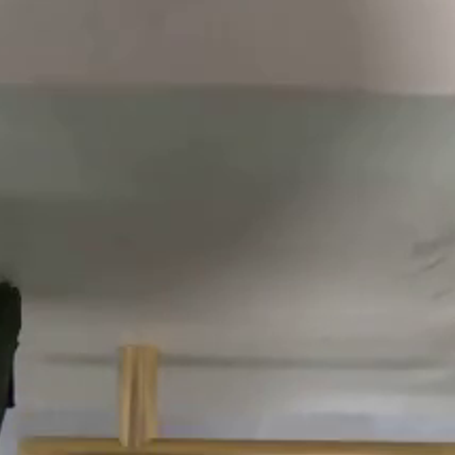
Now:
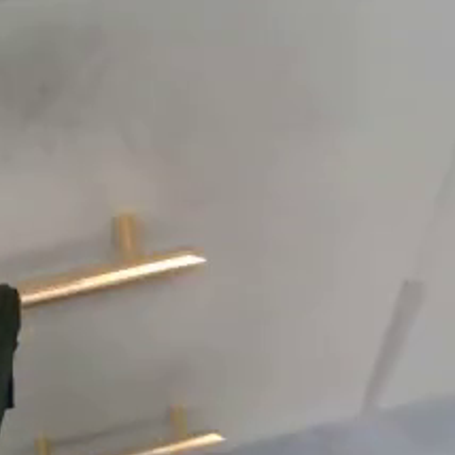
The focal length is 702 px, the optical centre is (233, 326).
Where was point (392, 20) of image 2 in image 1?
out of view
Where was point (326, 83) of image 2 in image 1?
out of view
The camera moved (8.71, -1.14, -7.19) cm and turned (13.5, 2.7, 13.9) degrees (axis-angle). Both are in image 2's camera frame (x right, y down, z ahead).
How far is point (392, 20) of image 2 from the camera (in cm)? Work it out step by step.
Same point in image 1: out of view, so can't triangulate
Estimated depth ≈ 27.2 cm
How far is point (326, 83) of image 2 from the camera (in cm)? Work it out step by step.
Same point in image 1: out of view, so can't triangulate
Estimated depth ≈ 29.0 cm
